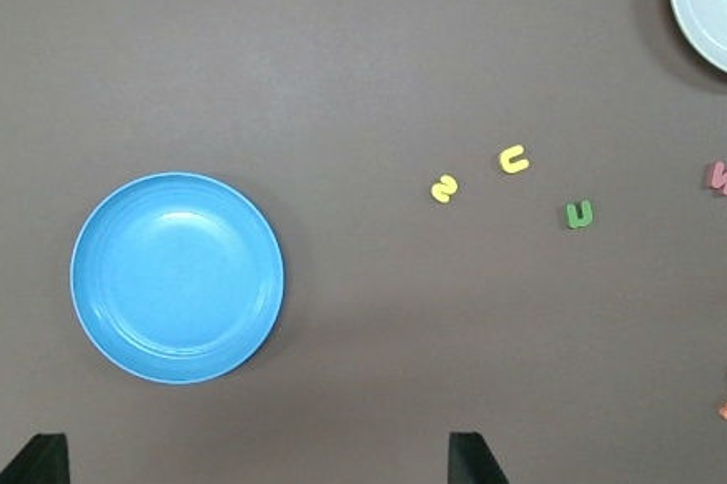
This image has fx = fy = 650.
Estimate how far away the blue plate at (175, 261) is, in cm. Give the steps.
Real size ≈ 19.7 cm
Opposite edges: (102, 203), (252, 352)
Size in pixels = √((252 − 102)² + (352 − 203)²) = 211 px
Depth = focal length × real size ÷ size in pixels = 650 × 19.7 ÷ 211 = 60.7 cm
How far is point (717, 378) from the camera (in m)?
0.627
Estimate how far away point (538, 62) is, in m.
0.613
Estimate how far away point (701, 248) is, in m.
0.621
